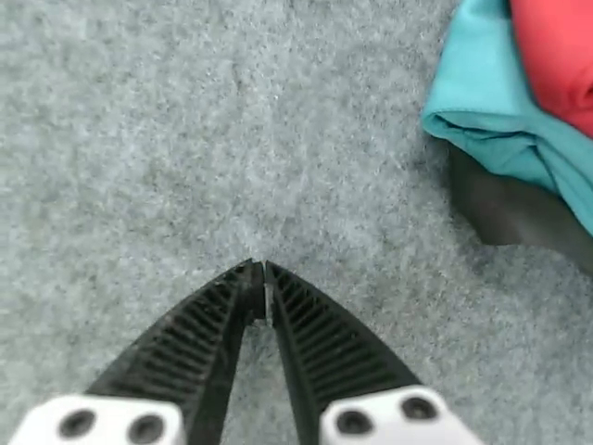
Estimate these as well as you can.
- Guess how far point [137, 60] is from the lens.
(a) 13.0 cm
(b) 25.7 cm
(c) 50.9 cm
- (a) 13.0 cm
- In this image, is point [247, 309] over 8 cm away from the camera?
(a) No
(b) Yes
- (b) Yes
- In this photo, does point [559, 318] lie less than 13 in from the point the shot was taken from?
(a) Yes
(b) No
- (a) Yes
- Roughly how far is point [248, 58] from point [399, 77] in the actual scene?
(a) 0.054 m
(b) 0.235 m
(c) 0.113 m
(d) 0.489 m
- (a) 0.054 m
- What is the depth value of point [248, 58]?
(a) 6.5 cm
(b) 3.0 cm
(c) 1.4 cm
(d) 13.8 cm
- (d) 13.8 cm
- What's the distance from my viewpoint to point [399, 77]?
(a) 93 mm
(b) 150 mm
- (b) 150 mm
